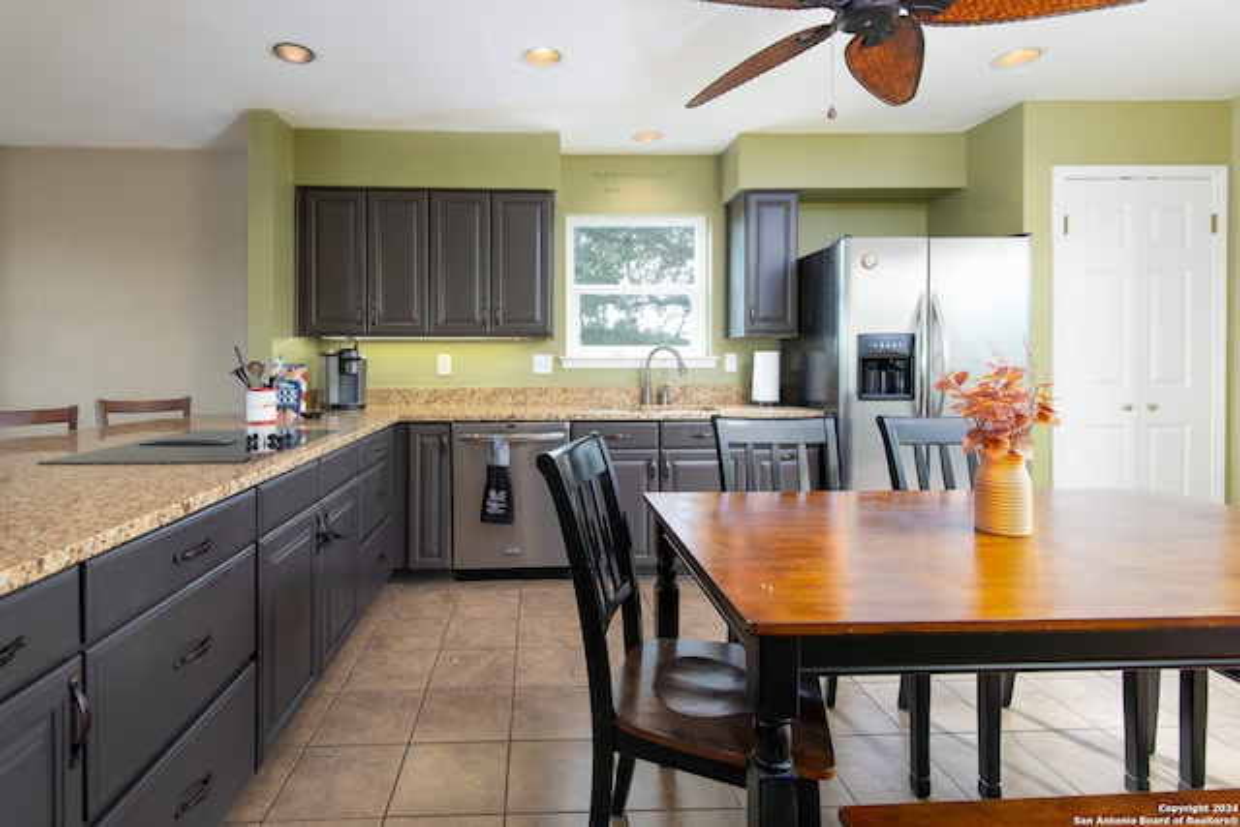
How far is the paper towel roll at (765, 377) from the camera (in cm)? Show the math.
Opposite edges: (765, 350), (765, 404)
Actual size ≈ 32.4 cm
Size in pixels = 404 - 350 = 54 px
Focal length ≈ 670 px
Depth = focal length × actual size / size in pixels = 670 × 32.4 / 54 = 402.0 cm
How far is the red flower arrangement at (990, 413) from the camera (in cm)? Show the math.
Opposite edges: (937, 388), (1051, 389)
Actual size ≈ 23.7 cm
Size in pixels = √((1051 - 937)² + (389 - 388)²) = 114 px
Depth = focal length × actual size / size in pixels = 670 × 23.7 / 114 = 139.3 cm
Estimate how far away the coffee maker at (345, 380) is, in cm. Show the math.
Opposite edges: (355, 342), (358, 409)
Actual size ≈ 37.5 cm
Size in pixels = √((358 - 355)² + (409 - 342)²) = 67 px
Depth = focal length × actual size / size in pixels = 670 × 37.5 / 67 = 375.0 cm
